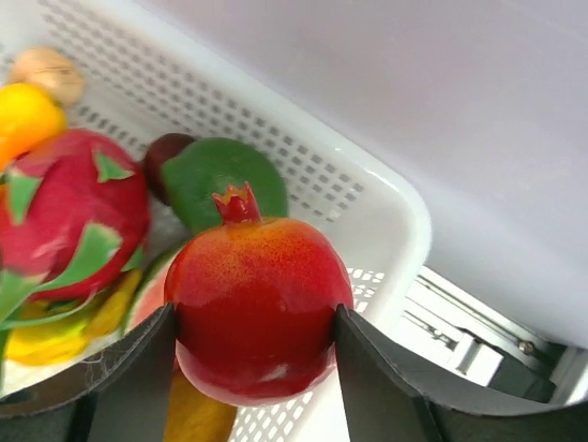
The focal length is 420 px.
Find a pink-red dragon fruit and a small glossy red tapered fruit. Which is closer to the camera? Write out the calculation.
Pink-red dragon fruit: pixel (68, 225), depth: about 23.1 cm
Small glossy red tapered fruit: pixel (256, 289), depth: about 13.0 cm
Comparison: 13.0 < 23.1
Closer to the camera: small glossy red tapered fruit
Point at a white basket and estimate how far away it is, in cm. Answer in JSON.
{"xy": [156, 83], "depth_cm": 28.1}
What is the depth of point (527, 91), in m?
0.15
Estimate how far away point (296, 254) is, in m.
0.14
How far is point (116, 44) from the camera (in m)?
0.27
